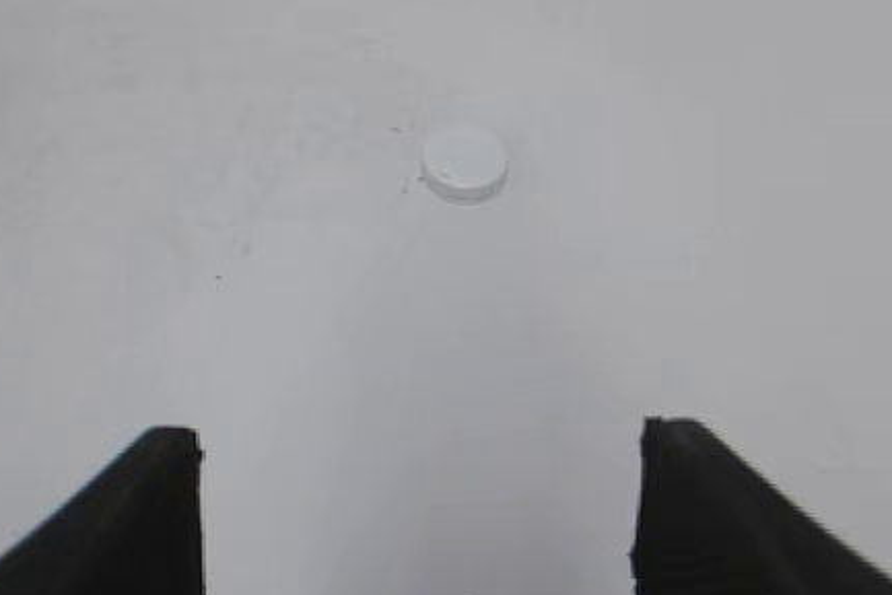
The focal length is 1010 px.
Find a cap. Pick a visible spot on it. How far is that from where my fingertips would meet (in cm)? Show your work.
Where the fingertips would meet: at (425, 499), depth ≈ 12.1 cm
Cap: at (464, 159), depth ≈ 46.8 cm
Ahead = object depth − fingertip depth = 46.8 − 12.1 = 34.7 cm
Right of the fingertips ≈ 1.5 cm
Down from the fingertips ≈ -8.5 cm
Straight-line distance = √(ahead² + right² + down²) = √(34.7² + 1.5² + (-8.5)²) = 35.8 cm
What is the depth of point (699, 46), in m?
0.530
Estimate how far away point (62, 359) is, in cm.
40.0
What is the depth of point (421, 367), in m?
0.408
